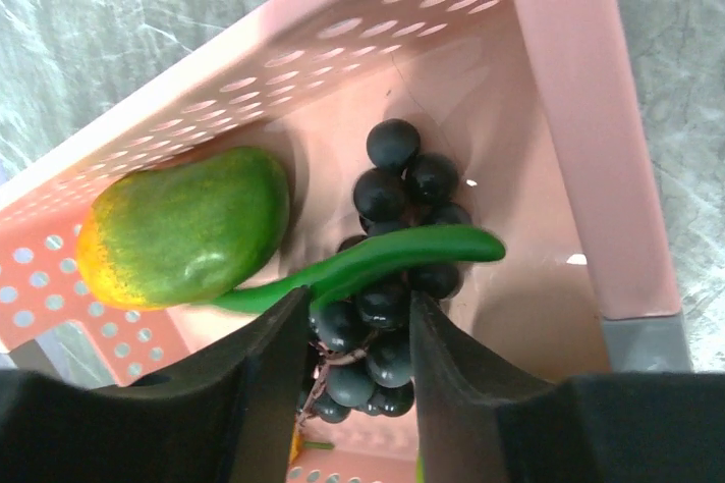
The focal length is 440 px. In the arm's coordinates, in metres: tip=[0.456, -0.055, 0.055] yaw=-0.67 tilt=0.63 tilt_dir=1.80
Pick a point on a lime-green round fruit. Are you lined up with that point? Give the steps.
Lime-green round fruit: at (182, 229)
Spot straight below the gripper: (365, 292)
Error right in the picture ≈ -0.074 m
Error up in the picture ≈ 0.011 m
Picture right, in the arm's axes = (cos(yaw), sin(yaw)) = (cos(-0.67), sin(-0.67)) = (0.784, -0.621)
Picture up, in the arm's axes = (-sin(yaw), cos(yaw)) = (0.621, 0.784)
Move = error right · picture right + error up · picture up = -0.074 · (0.784, -0.621) + 0.011 · (0.621, 0.784) = (-0.051, 0.055) m
Target = tip + move = (0.456, -0.055) + (-0.051, 0.055) = (0.405, 0.000) m
Distance to move = √((-0.051)² + 0.055²) = 0.075 m
Lined up (within 0.02 m)? 0.075 ≥ 0.02, so no
